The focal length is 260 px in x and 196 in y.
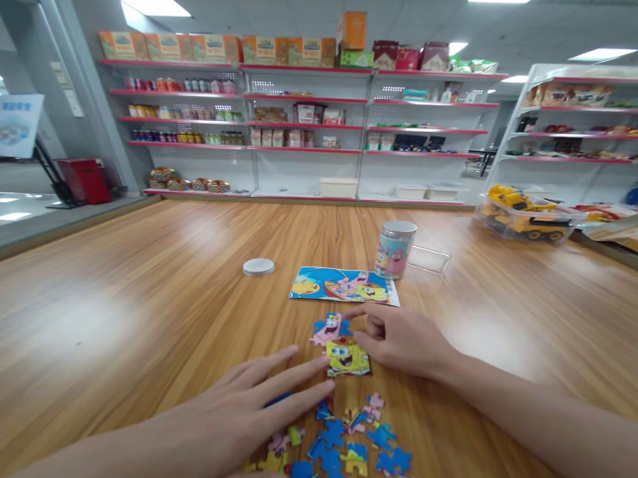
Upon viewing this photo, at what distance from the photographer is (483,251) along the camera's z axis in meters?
0.56

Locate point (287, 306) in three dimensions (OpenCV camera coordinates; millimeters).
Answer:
(-44, 126, 378)

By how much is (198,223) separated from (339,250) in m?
0.39

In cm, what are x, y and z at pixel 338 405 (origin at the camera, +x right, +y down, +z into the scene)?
(1.8, 20.1, 24.7)

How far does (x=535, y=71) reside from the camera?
6.501 feet

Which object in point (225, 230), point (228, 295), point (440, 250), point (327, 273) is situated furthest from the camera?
point (225, 230)

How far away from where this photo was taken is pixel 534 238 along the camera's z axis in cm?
61.5

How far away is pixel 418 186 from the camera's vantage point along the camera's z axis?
2.84 metres

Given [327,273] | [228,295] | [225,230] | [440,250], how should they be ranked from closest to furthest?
[228,295] → [327,273] → [440,250] → [225,230]

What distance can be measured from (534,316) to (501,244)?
0.30 meters

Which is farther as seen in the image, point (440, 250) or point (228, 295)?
point (440, 250)

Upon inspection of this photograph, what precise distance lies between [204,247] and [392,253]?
385 millimetres

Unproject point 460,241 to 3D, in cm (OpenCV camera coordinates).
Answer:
(34.8, 0.7, 62.0)

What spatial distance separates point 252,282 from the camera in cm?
43.2

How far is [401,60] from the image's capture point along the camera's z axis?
1.97 meters

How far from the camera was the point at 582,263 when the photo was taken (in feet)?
1.65

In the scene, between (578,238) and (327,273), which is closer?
(327,273)

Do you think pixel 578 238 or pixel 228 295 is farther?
pixel 578 238

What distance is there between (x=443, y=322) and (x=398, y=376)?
0.12 metres

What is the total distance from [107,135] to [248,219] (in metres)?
2.88

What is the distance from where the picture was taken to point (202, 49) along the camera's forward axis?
79.31 inches

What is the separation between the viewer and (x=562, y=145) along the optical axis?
2.48 metres

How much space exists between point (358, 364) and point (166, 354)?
0.700 ft
